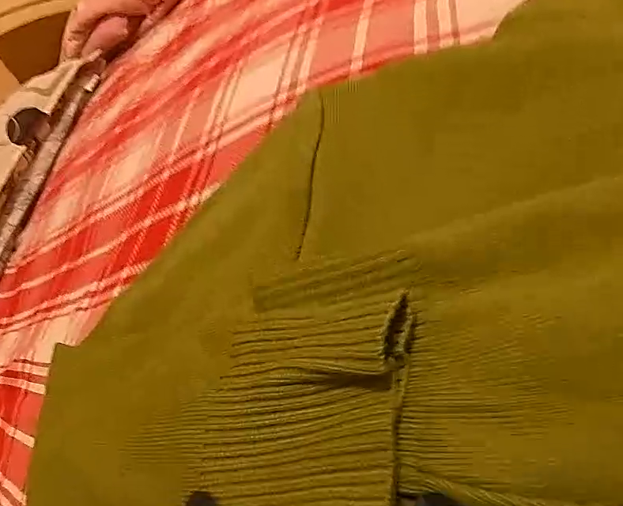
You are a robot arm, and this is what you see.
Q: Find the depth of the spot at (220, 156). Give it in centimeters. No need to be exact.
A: 30 centimeters.
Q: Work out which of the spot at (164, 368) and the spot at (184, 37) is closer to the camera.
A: The spot at (164, 368).
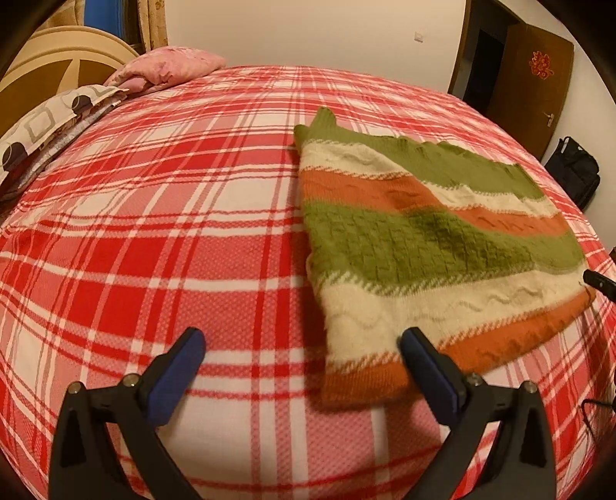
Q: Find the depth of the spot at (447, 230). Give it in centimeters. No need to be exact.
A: 13 centimeters.
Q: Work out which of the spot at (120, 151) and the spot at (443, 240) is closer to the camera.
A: The spot at (443, 240).
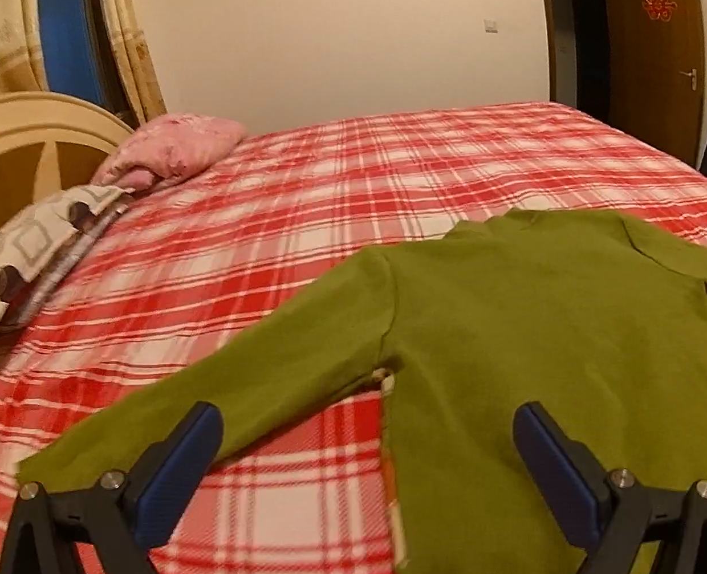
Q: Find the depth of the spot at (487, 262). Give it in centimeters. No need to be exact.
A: 34 centimeters.
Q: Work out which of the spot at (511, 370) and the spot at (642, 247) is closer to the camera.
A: The spot at (511, 370).
